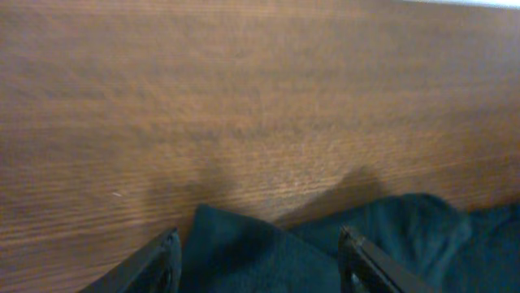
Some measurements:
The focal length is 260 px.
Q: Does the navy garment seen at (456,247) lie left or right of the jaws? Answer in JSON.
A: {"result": "right"}
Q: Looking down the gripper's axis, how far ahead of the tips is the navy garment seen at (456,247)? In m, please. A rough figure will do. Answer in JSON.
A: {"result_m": 0.04}
